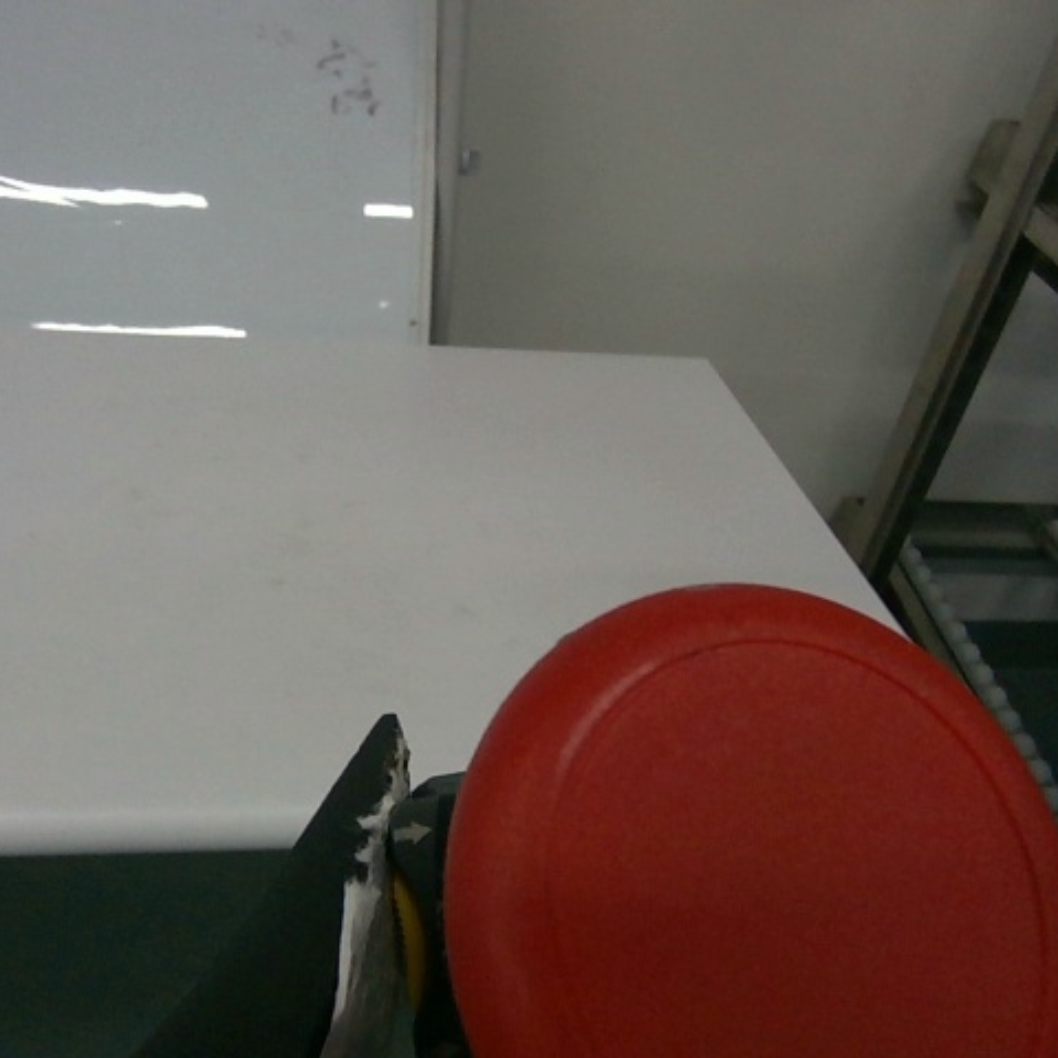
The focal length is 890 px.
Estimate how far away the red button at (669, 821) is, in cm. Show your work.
Actual size ≈ 4.3 cm
Opposite edges: (452, 821), (1052, 821)
Size in the image = 1052 − 452 = 600 px
Depth = focal length × actual size / size in the image = 890 × 4.3 / 600 = 6.4 cm
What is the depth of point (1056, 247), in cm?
90.4
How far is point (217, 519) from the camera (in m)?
0.543
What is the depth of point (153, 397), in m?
0.650
